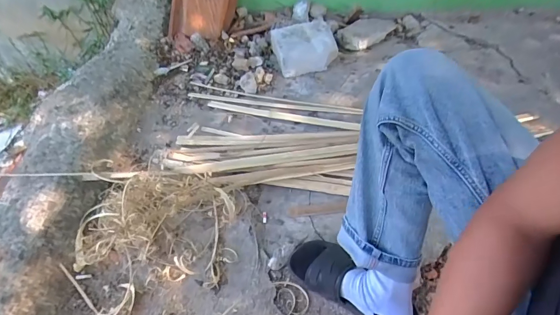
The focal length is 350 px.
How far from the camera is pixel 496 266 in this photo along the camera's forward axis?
35.3cm

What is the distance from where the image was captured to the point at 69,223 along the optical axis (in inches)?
33.72

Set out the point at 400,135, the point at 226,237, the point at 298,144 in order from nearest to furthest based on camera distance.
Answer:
the point at 400,135 → the point at 226,237 → the point at 298,144

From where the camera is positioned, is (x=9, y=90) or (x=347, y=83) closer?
(x=347, y=83)

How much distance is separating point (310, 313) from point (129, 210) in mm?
468

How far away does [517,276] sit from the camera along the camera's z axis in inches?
13.97

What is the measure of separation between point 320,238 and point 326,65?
0.706m

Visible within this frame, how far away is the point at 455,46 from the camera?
50.97 inches

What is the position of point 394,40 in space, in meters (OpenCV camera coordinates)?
(0.459, -0.470, 1.401)

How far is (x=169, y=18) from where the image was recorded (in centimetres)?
149.3

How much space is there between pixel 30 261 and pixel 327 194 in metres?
0.695

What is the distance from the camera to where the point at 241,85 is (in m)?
1.266

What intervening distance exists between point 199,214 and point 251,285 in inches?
9.20

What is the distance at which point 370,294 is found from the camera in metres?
0.642

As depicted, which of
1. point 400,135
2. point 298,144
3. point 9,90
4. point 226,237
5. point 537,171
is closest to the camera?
point 537,171

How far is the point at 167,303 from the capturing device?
75.7 cm

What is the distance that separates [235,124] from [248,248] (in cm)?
46.3

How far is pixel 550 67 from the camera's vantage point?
1.179 m

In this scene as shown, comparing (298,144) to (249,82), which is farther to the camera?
(249,82)

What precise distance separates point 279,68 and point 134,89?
0.525 meters

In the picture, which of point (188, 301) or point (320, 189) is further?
point (320, 189)

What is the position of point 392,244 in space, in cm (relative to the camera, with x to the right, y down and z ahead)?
(19.2, 14.8, 59.6)

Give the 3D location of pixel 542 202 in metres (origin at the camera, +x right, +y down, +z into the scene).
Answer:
(0.238, 0.041, 0.316)
